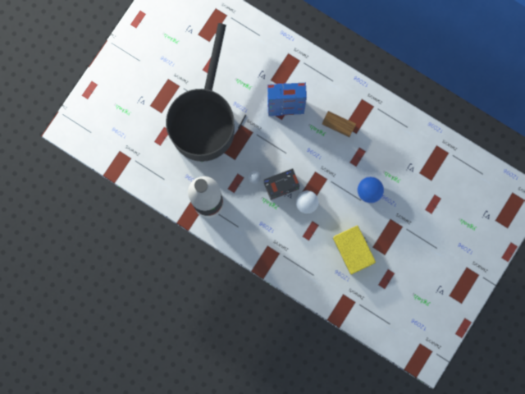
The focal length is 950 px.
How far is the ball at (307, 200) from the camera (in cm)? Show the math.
Real span ≈ 5.3 cm
Edges: (307, 191), (307, 213)
Span in pixels = 213 − 191 = 22 px
Distance from the camera = focal length × real span / span in pixels = 950 × 5.3 / 22 = 228.9 cm
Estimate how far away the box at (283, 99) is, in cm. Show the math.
Real span ≈ 9.2 cm
Edges: (268, 100), (306, 98)
Span in pixels = √((306 − 268)² + (100 − 98)²) = 38 px
Distance from the camera = focal length × real span / span in pixels = 950 × 9.2 / 38 = 230.0 cm
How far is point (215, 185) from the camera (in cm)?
221.6
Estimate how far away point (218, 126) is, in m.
2.44
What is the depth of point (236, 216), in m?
2.41
